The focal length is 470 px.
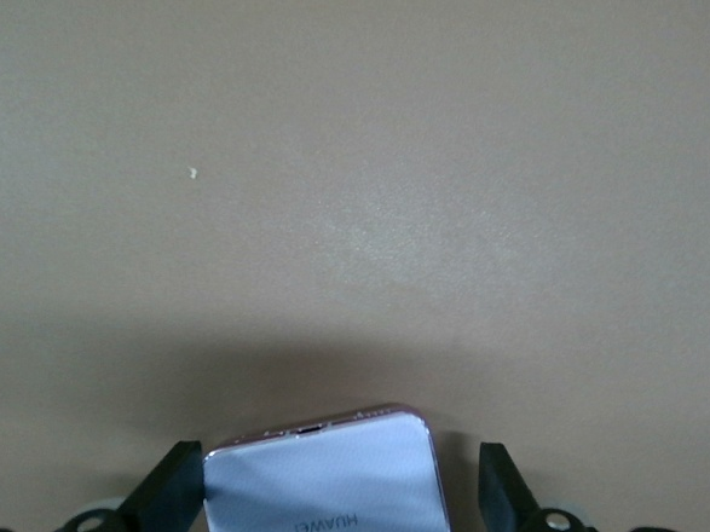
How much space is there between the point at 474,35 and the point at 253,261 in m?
0.115

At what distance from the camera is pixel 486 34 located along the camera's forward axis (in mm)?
171

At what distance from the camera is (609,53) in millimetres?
171

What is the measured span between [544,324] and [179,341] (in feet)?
0.421

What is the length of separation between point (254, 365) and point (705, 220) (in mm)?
172

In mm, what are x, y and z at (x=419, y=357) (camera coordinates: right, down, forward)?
(23, 32, 163)

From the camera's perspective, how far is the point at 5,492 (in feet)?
0.519

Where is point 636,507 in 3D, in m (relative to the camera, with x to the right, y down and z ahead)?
(0.101, 0.086, 0.160)

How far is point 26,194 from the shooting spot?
0.542 ft

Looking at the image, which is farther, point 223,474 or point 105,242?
point 105,242

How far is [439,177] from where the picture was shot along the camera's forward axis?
16.8 cm

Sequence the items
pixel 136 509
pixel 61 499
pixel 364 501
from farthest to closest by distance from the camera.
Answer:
pixel 61 499
pixel 364 501
pixel 136 509

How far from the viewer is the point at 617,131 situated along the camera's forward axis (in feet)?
0.557

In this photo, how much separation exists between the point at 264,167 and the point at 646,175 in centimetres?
14.0

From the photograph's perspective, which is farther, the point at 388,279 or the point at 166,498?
the point at 388,279

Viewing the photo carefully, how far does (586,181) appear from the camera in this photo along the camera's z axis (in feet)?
0.553

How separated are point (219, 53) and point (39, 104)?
0.213ft

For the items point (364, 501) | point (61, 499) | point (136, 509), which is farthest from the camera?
point (61, 499)

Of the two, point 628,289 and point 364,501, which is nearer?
point 364,501

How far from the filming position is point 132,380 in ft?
0.530

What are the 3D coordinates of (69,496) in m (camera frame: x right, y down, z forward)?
(-0.096, 0.078, 0.158)

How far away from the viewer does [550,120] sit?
0.557 feet

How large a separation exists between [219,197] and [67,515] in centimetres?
11.9
